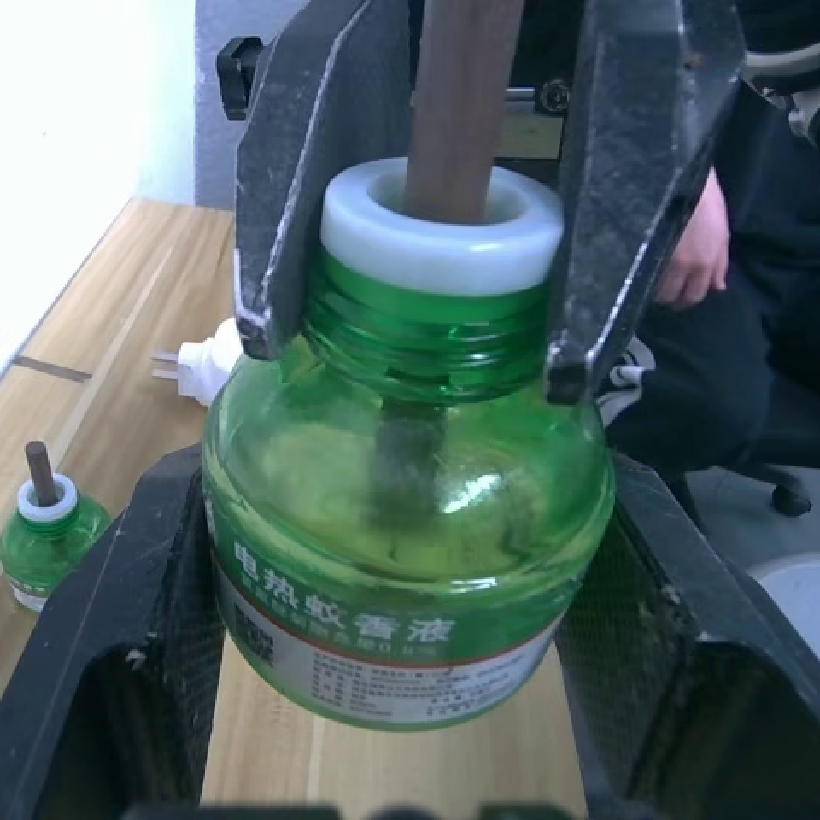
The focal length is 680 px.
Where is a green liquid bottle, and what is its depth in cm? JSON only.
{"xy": [410, 511], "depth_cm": 6.0}
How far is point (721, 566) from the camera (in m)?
0.07
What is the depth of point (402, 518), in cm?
6.0
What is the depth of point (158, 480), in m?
0.08
